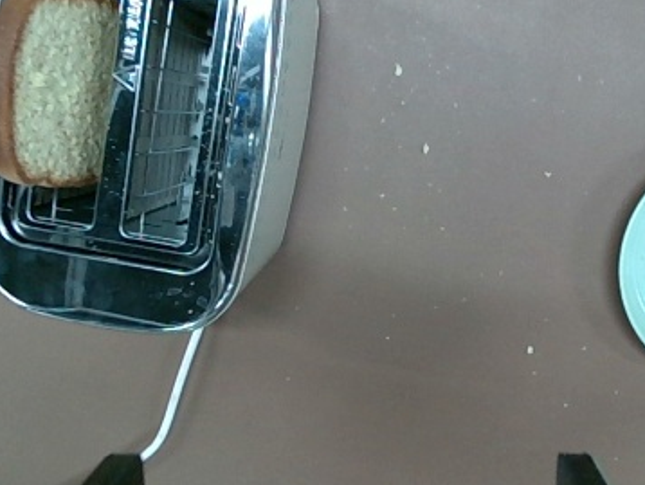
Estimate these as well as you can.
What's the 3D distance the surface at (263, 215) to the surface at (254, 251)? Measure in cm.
approx. 2.3 cm

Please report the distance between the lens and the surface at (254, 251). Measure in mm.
approx. 438 mm

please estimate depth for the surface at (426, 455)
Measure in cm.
approx. 59.9 cm

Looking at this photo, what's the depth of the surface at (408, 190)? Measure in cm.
approx. 56.1 cm

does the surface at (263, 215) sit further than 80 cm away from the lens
no

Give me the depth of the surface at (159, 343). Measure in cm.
approx. 60.5 cm

